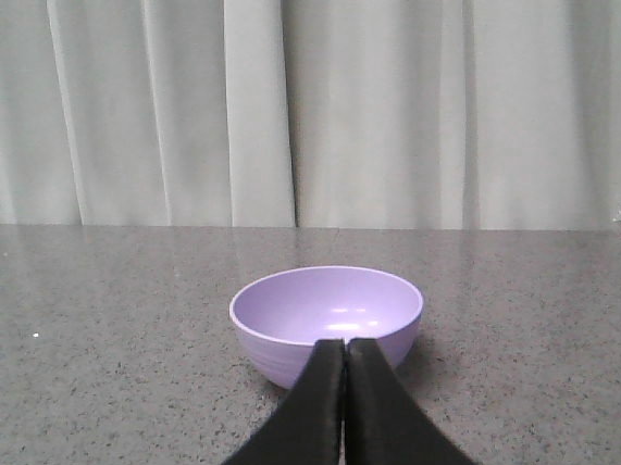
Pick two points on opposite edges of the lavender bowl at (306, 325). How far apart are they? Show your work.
Physical size ≈ 12.4 cm
Opposite edges: (239, 339), (422, 302)
Apparent size = √((422 - 239)² + (339 - 302)²) = 187 px
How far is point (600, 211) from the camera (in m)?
0.730
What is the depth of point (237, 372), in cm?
39.4
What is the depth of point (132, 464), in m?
0.305
